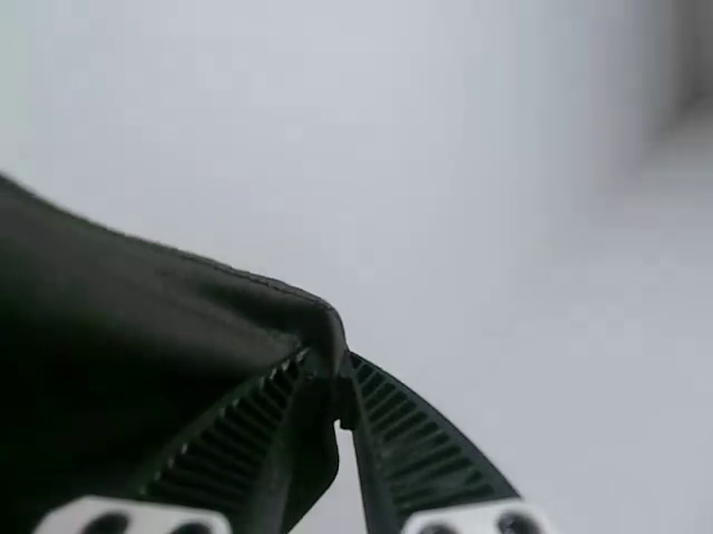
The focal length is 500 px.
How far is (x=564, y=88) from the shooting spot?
1.703 ft

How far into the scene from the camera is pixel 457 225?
0.49 meters

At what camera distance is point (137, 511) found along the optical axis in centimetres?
6.9

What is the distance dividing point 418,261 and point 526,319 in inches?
6.37

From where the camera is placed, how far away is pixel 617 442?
452 mm

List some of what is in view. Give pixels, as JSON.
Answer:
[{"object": "shirt", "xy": [124, 346]}]

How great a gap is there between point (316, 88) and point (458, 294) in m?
0.25

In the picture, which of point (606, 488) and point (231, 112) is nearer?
point (231, 112)

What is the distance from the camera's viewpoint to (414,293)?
0.48 meters

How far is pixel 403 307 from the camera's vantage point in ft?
1.57

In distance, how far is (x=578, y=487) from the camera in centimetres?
43.8

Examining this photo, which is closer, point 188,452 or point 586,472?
point 188,452

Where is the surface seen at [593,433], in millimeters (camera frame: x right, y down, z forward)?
(207, 152, 463)

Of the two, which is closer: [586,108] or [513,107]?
[513,107]

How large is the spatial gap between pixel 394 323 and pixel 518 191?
0.19 metres

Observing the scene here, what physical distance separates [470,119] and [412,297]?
0.17m

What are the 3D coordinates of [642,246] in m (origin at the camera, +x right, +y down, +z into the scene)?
(0.313, -0.024, 0.574)

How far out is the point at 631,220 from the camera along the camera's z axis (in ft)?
1.97
